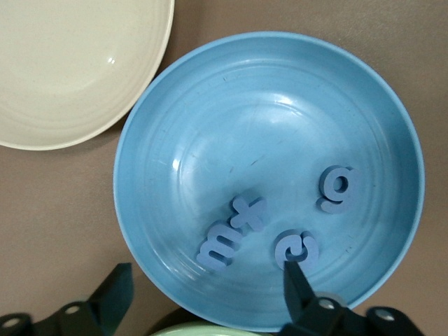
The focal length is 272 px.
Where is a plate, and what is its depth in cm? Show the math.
Location: (266, 119)
Opposite edges: (120, 225), (416, 133)
Size in the image = √((416 - 120)² + (225 - 133)²) = 310 px
Actual size ≈ 19.9 cm
Distance = focal length × actual size / size in the image = 272 × 19.9 / 310 = 17.5 cm
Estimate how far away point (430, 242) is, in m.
0.20
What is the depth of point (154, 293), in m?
0.23
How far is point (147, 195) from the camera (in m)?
0.20
